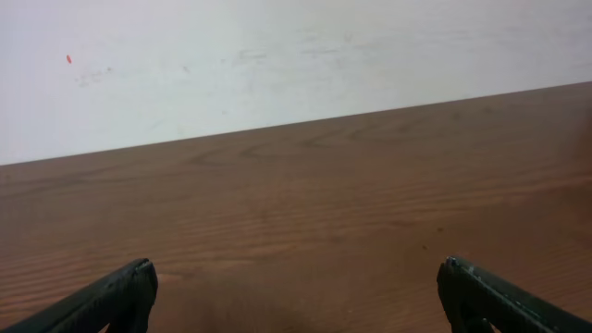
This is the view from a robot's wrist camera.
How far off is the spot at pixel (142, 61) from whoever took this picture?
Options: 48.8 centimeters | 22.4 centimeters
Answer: 48.8 centimeters
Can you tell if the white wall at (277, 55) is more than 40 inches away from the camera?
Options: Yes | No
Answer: No
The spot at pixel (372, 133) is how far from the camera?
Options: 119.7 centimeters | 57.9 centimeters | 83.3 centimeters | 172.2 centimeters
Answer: 57.9 centimeters
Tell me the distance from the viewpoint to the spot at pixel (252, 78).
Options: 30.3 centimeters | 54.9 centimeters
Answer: 54.9 centimeters
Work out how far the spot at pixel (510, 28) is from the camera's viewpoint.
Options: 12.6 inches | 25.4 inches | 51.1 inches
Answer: 25.4 inches
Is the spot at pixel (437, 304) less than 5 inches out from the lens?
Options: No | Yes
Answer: No
